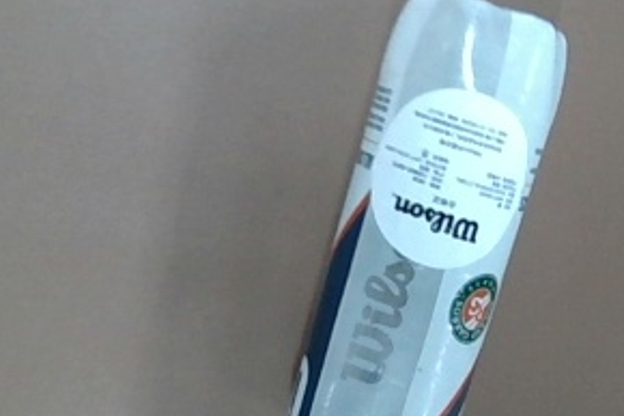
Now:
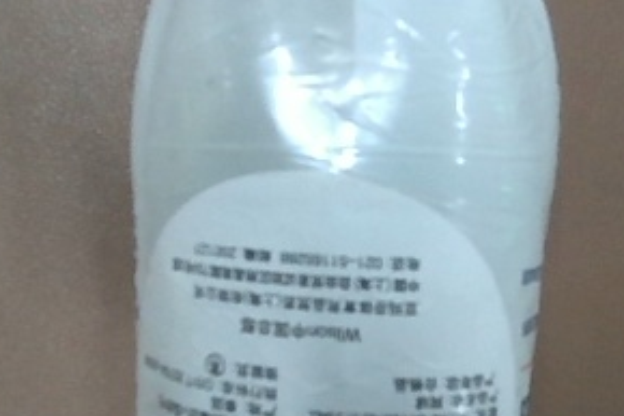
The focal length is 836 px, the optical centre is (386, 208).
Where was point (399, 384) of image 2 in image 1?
[488, 175]
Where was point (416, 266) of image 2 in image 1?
[505, 135]
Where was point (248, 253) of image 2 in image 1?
[449, 116]
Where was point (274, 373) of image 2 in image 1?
[447, 161]
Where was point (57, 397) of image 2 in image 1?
[296, 162]
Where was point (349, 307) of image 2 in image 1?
[480, 144]
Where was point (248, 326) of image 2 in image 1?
[442, 142]
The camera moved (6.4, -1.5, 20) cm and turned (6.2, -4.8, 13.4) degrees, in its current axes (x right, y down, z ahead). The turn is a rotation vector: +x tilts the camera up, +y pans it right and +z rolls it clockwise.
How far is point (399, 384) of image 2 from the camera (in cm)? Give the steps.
In image 1: (488, 175)
Lens distortion: small
Corrected for the turn = (488, 175) rotated by (-6.2, 4.8, -13.4) degrees = (559, 234)
Parallax in x = 559 - 399 = 160 px
Pixels from centre = 559 - 386 = 173 px
Depth = (focal length * move right - pixels from centre * move ahead) / parallax = (836 * 6.4 - 173 * 20) / 160 = (5350.4 - 3460) / 160 = 1890.4 / 160 = 11.8 cm
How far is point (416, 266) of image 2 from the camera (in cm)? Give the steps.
In image 1: (505, 135)
Lens distortion: small
Corrected for the turn = (505, 135) rotated by (-6.2, 4.8, -13.4) degrees = (566, 190)
Parallax in x = 566 - 416 = 150 px
Pixels from centre = 566 - 386 = 180 px
Depth = (focal length * move right - pixels from centre * move ahead) / parallax = (836 * 6.4 - 180 * 20) / 150 = (5350.4 - 3600) / 150 = 1750.4 / 150 = 11.7 cm
